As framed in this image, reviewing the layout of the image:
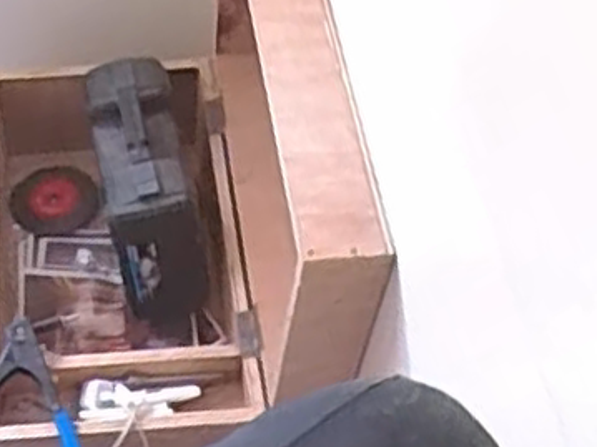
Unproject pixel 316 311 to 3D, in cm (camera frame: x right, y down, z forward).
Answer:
(1.9, 9.6, 114.6)

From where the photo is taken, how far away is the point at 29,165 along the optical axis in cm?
181.7

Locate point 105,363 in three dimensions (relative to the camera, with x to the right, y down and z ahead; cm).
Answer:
(-27.0, 19.6, 143.4)

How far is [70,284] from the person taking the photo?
166.3 centimetres

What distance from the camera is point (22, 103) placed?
172.8cm

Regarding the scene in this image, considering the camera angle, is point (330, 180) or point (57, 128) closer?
point (330, 180)

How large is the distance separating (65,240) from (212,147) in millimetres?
304

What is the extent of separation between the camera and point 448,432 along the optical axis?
50.9cm

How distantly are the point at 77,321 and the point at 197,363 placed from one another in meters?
0.302

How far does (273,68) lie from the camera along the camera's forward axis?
4.055 ft

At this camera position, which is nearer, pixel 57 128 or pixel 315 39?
pixel 315 39

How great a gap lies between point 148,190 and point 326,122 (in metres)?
0.356

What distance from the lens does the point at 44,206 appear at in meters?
1.777

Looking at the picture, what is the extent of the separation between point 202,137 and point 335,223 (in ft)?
2.200

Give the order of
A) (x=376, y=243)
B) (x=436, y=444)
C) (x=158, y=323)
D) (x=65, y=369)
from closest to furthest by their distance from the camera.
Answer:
(x=436, y=444)
(x=376, y=243)
(x=65, y=369)
(x=158, y=323)

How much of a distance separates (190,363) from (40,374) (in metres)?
0.211

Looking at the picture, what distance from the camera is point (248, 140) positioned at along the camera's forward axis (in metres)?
1.629

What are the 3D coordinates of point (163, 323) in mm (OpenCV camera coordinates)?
(-221, 164, 1694)

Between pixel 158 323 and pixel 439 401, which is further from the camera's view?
pixel 158 323

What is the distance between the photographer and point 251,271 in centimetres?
149.7

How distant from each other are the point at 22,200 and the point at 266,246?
51.7 centimetres

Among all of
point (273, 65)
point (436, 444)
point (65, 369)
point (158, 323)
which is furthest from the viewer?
point (158, 323)

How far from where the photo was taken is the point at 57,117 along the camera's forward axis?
1.753 m
